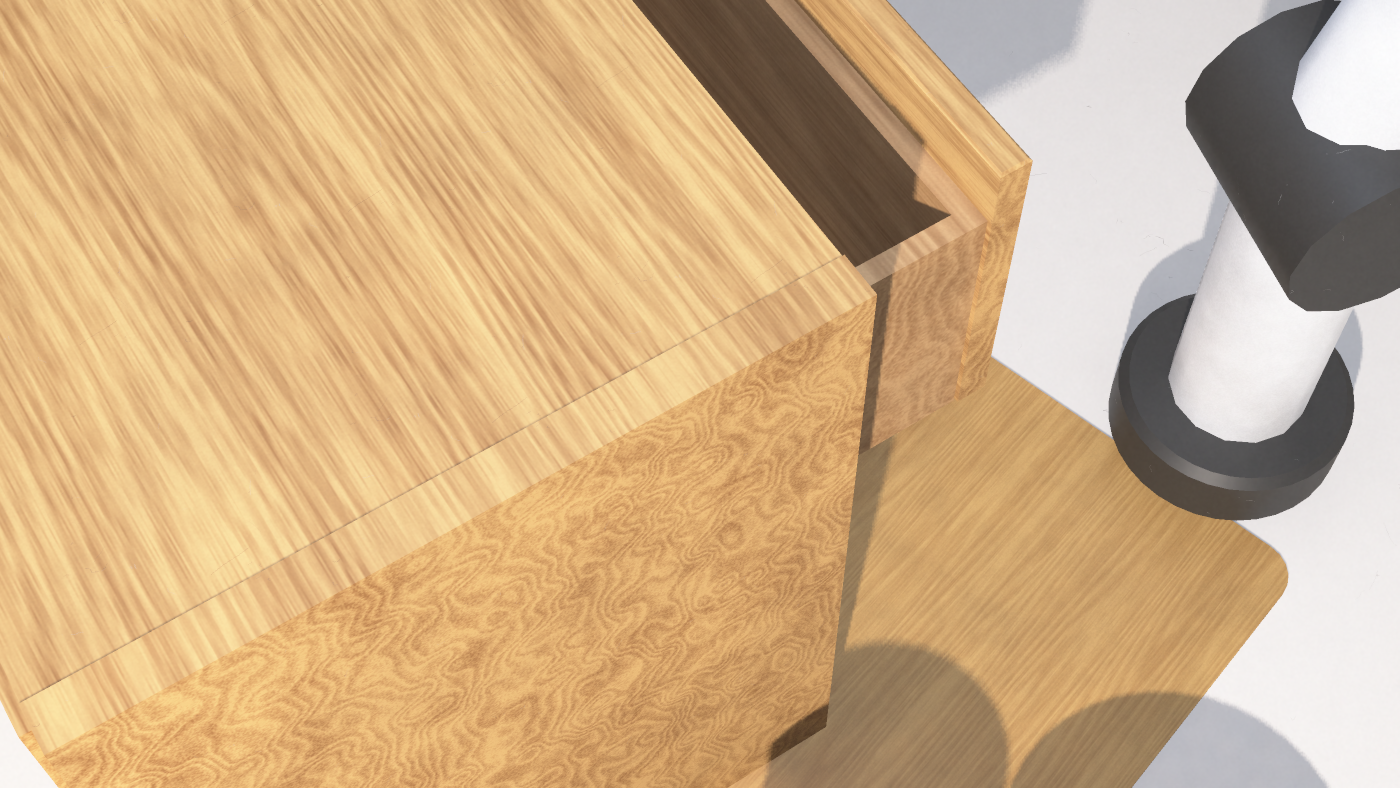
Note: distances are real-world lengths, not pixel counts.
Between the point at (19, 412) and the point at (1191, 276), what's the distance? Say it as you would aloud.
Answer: Fifty-eight centimetres.
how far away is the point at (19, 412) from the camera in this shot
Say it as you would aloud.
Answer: Fifty-five centimetres.
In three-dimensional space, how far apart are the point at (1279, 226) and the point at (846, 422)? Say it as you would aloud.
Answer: Twenty centimetres.
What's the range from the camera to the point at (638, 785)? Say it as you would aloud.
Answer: Seventy-seven centimetres.
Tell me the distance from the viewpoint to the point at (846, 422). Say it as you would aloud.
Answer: Sixty-two centimetres.
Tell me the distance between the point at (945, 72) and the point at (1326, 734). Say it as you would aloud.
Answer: Thirty-six centimetres.
